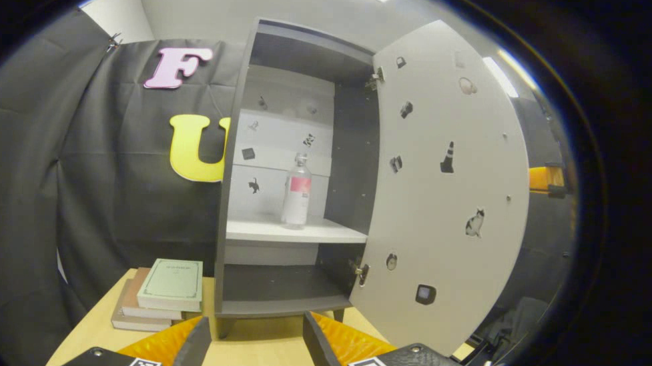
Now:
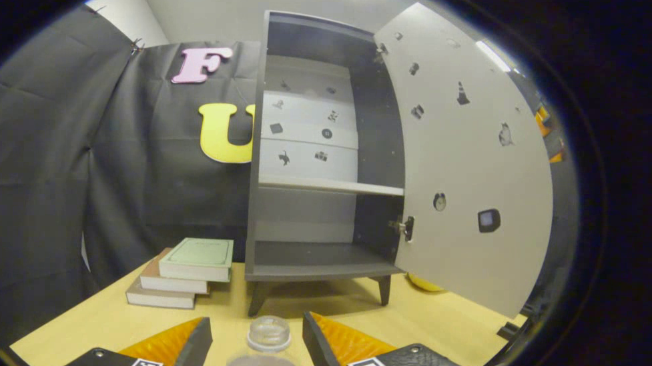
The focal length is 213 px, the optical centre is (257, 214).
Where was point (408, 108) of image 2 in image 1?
[387, 155]
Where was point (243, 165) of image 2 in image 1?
[213, 184]
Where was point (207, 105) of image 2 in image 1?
[179, 115]
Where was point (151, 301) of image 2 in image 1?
[134, 326]
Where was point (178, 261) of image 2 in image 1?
[154, 295]
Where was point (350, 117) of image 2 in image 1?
[326, 142]
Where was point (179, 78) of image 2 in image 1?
[152, 82]
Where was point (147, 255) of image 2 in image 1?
[121, 268]
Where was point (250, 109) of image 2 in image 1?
[224, 122]
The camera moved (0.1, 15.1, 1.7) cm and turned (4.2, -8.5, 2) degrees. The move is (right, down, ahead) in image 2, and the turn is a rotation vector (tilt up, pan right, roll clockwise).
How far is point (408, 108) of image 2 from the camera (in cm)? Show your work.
Match in image 1: (387, 155)
Lens distortion: too large to triangulate
Estimated depth ~ 35.5 cm
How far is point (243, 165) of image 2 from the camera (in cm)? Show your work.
Match in image 1: (213, 184)
Lens distortion: too large to triangulate
Estimated depth ~ 83.0 cm
